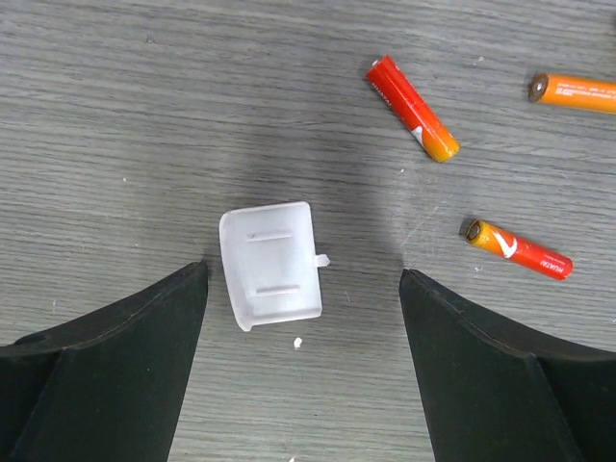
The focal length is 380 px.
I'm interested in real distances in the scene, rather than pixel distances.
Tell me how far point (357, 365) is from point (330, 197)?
0.076 m

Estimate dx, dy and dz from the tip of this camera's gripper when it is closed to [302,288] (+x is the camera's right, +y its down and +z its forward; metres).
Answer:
(0.000, 0.006, 0.005)

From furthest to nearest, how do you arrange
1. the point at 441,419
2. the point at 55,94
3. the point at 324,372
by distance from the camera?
the point at 324,372 → the point at 55,94 → the point at 441,419

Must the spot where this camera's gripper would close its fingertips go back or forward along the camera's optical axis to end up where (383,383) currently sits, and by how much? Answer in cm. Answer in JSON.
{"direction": "forward", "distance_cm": 1.9}

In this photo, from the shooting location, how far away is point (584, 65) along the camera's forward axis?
13.9 cm

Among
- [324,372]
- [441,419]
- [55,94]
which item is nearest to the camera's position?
[441,419]

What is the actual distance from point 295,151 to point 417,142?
4.6 centimetres

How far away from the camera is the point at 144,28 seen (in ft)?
0.429

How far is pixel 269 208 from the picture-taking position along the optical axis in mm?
147

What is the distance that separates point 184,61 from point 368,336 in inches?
5.14

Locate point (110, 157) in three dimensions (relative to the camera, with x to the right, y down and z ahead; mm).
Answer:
(-75, -27, 141)

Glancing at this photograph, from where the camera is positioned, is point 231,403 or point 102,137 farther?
point 231,403

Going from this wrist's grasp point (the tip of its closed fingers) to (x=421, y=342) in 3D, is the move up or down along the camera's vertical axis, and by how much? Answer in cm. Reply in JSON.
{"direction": "down", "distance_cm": 1.9}

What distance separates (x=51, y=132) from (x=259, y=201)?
0.080 metres

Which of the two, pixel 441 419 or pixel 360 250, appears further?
pixel 360 250

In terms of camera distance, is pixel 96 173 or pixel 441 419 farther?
pixel 96 173

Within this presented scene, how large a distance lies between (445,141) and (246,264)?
0.088 metres

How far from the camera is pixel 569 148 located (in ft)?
0.480

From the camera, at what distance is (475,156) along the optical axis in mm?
146

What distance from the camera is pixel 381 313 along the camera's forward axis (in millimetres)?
160

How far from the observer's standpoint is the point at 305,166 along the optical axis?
0.144 m

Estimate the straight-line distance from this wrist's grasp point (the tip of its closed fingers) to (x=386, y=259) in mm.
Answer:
35

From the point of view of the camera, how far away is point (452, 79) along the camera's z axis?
0.139 metres

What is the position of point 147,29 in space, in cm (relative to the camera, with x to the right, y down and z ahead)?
(-5.7, -7.1, 13.1)

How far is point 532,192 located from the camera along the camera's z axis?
15.0 cm

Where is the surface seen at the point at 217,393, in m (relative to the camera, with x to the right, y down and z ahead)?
(-0.041, 0.072, 0.166)

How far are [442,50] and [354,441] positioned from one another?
6.74 inches
